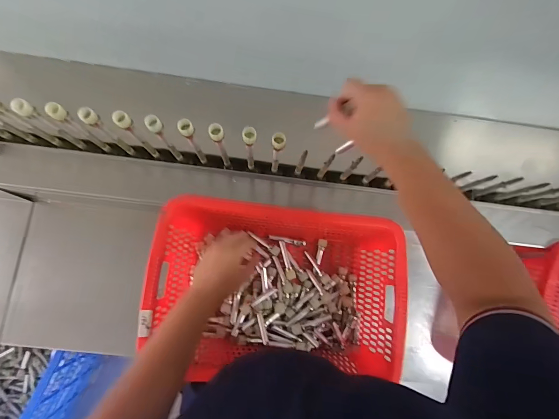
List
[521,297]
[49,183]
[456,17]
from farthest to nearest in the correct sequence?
1. [456,17]
2. [49,183]
3. [521,297]

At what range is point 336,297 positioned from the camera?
2.499 feet

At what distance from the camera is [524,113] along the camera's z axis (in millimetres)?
1239

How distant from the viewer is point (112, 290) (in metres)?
0.924

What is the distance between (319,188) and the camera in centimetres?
76.6

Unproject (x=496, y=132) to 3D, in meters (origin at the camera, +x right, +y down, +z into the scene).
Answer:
(0.541, -0.191, 0.765)

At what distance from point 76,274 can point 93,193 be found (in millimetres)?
228

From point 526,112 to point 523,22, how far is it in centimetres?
39.5

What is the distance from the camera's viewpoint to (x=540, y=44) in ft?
3.949

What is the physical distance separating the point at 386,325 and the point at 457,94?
4.551 ft

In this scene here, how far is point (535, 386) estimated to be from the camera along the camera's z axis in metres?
0.300

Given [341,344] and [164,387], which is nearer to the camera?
[164,387]

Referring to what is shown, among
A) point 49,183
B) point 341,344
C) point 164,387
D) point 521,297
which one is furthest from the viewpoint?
point 49,183

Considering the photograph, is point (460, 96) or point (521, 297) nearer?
point (521, 297)

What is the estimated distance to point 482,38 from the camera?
1.406m

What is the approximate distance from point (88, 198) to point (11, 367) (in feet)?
2.727

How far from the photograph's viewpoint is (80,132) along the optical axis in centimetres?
57.0

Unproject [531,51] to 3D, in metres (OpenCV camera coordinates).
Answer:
(1.008, -0.630, 1.226)

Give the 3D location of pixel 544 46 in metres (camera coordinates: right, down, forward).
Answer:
(1.025, -0.629, 1.187)

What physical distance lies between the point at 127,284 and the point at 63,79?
58.0 centimetres

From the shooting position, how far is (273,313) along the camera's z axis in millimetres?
740

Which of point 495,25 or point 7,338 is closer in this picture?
point 7,338

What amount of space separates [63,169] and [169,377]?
669 mm
